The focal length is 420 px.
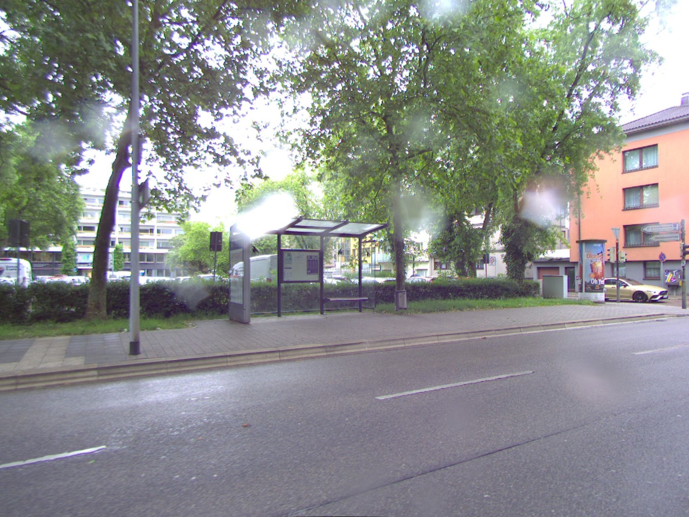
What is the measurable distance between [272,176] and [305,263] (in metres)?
31.6

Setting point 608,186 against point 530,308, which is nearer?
point 530,308

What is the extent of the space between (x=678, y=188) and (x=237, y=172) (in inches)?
1233

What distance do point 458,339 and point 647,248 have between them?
29.2m

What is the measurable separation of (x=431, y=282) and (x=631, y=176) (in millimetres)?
23457

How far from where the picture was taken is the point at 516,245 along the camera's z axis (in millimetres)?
21861

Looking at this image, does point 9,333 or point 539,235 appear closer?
point 9,333

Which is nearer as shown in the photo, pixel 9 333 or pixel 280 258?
pixel 9 333

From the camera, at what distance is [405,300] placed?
50.8ft

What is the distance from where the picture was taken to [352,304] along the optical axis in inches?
664

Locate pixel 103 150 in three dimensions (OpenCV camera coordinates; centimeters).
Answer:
(-1071, -463, 1878)

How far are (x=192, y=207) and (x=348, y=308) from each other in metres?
7.34

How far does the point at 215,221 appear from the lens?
243 feet

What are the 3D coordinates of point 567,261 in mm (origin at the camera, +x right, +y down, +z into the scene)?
(19327, 222, 36856)

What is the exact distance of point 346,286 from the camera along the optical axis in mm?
16616

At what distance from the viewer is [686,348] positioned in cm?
832

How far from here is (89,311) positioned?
10.9 meters

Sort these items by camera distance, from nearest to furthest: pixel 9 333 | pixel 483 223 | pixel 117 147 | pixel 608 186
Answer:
1. pixel 9 333
2. pixel 117 147
3. pixel 483 223
4. pixel 608 186

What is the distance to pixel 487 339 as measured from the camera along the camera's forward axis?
32.2 feet

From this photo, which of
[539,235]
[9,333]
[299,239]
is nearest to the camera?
[9,333]

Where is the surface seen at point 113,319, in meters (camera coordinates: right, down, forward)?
(-5.87, 1.50, 10.74)

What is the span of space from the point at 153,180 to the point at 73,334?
26.8 ft

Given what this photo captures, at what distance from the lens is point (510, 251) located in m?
22.1
